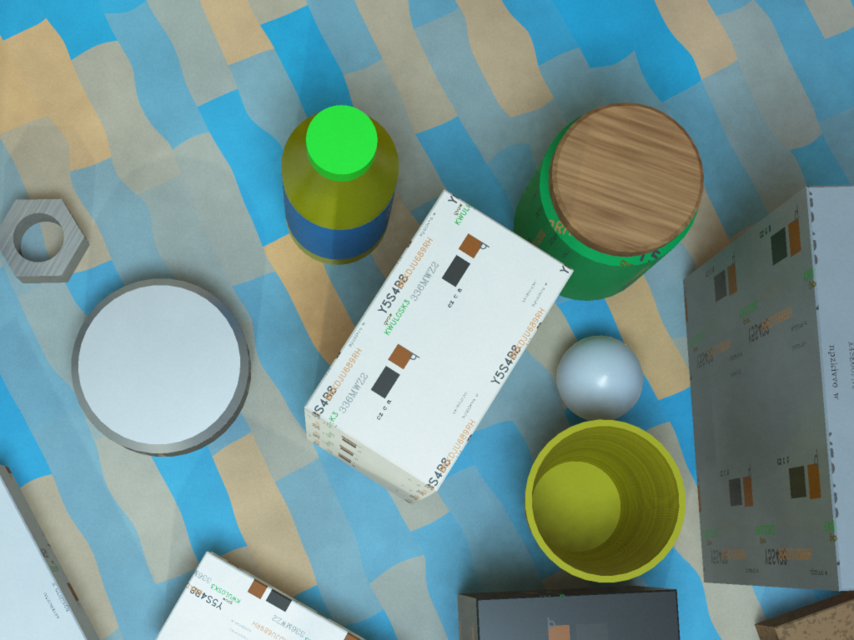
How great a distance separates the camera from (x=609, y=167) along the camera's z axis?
0.704 metres

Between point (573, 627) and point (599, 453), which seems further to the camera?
point (599, 453)

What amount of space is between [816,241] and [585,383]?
18.7cm

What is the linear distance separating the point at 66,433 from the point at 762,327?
1.131 feet

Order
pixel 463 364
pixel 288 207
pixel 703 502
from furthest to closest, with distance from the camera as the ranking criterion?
1. pixel 703 502
2. pixel 288 207
3. pixel 463 364

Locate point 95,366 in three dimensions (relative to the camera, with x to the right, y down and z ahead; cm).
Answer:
(-15.8, 2.2, 76.4)

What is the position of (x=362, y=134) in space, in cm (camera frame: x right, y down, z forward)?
(-2.7, -7.8, 67.3)

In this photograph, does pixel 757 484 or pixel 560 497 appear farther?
pixel 560 497

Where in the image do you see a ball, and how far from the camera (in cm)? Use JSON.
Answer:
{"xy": [600, 378], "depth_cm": 77.2}

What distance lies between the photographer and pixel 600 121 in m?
0.706

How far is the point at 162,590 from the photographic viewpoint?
0.785 metres

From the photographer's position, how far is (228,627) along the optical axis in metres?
0.746

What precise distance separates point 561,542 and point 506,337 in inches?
7.51

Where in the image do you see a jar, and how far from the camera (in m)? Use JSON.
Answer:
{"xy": [612, 197], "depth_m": 0.702}

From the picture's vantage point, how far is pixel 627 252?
0.702 meters

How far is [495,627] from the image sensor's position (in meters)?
0.698

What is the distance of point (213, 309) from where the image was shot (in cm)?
77.1

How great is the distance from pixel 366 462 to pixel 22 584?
17.4cm

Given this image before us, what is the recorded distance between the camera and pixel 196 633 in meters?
0.745
